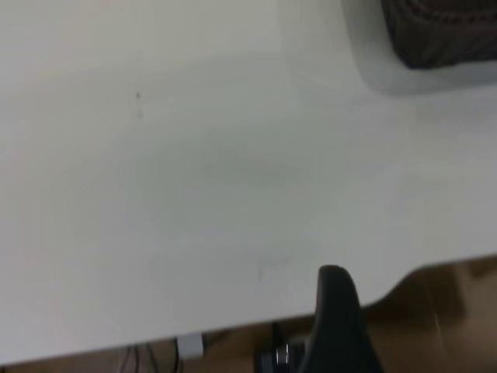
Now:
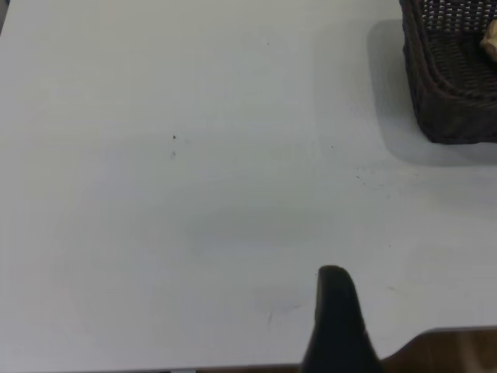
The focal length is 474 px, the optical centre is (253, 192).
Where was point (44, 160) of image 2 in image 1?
[2, 136]
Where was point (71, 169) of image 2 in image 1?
[32, 143]
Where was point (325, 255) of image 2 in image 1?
[309, 203]
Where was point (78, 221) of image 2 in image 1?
[50, 198]
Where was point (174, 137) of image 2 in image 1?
[137, 95]
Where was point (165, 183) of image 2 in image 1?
[134, 147]
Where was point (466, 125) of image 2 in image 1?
[444, 48]
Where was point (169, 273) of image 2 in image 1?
[152, 241]
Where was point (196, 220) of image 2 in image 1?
[172, 182]
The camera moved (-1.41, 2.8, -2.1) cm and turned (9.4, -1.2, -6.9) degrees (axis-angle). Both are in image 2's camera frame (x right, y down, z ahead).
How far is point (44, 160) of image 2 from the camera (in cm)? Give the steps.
In image 1: (2, 136)
Lens distortion: small
Corrected for the turn = (2, 136) rotated by (-9.4, 1.2, 6.9) degrees = (21, 186)
Disparity in y = 186 - 160 = 26 px
Pixels from centre = 186 - 192 = -6 px
Depth = (focal length × move down - pixels from centre × move ahead) / disparity = (474 × 2.8 - (-6) × (-2.1)) / 26 = (1327.2 - 12.6) / 26 = 1314.6 / 26 = 50.6 cm
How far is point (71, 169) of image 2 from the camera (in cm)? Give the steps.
In image 1: (32, 143)
Lens distortion: small
Corrected for the turn = (32, 143) rotated by (-9.4, 1.2, 6.9) degrees = (48, 196)
Disparity in y = 196 - 169 = 27 px
Pixels from centre = 196 - 192 = 4 px
Depth = (focal length × move down - pixels from centre × move ahead) / disparity = (474 × 2.8 - 4 × (-2.1)) / 27 = (1327.2 - (-8.4)) / 27 = 1335.6 / 27 = 49.5 cm
